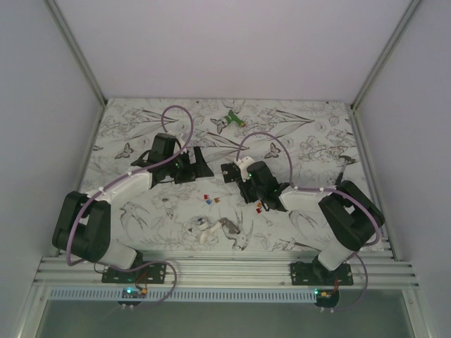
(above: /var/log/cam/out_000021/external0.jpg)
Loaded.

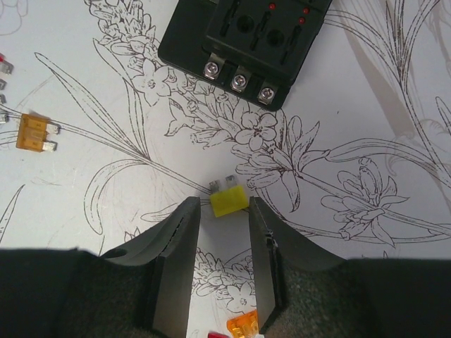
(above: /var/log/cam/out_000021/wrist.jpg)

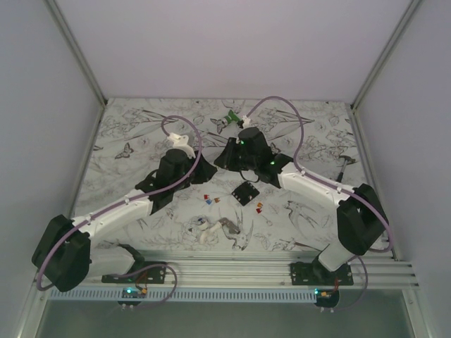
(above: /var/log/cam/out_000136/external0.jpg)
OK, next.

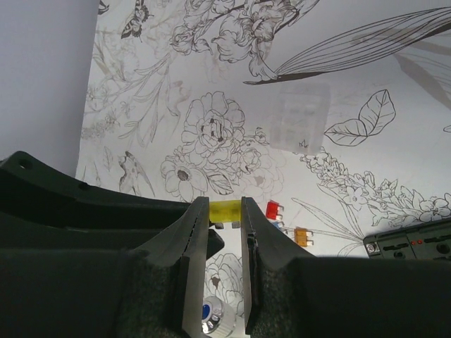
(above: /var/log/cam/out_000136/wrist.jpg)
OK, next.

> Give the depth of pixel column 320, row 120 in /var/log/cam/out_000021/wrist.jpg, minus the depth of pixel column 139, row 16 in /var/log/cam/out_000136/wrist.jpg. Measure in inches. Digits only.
-12.3
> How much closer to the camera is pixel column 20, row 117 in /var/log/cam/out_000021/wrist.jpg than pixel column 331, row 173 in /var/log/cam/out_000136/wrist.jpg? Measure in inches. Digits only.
5.0
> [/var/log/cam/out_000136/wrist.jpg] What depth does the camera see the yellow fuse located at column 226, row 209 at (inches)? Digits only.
5.7
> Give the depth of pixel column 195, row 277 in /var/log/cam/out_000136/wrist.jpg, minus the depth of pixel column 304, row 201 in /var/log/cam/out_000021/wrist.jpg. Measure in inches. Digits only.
-2.8
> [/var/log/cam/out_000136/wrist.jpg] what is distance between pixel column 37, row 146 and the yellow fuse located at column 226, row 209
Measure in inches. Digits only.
22.8
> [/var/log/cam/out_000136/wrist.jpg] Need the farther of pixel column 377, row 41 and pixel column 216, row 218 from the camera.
pixel column 377, row 41
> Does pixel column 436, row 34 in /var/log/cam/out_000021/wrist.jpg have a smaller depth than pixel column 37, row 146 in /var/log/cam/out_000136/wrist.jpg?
Yes
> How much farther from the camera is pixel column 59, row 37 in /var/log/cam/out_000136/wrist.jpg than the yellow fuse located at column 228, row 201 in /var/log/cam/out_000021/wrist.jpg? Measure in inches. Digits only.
14.8
